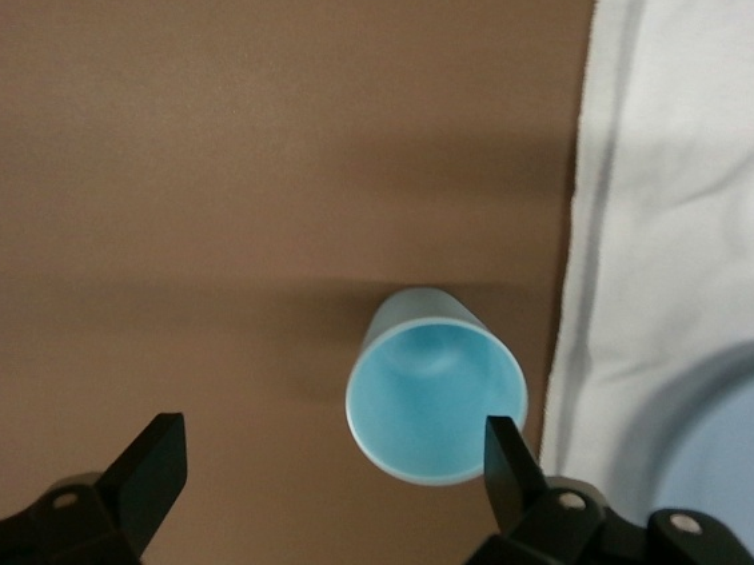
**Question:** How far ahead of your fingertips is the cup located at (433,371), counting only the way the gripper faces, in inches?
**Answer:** approx. 5.1 in

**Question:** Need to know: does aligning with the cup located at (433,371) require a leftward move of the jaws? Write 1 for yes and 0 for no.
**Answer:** 0

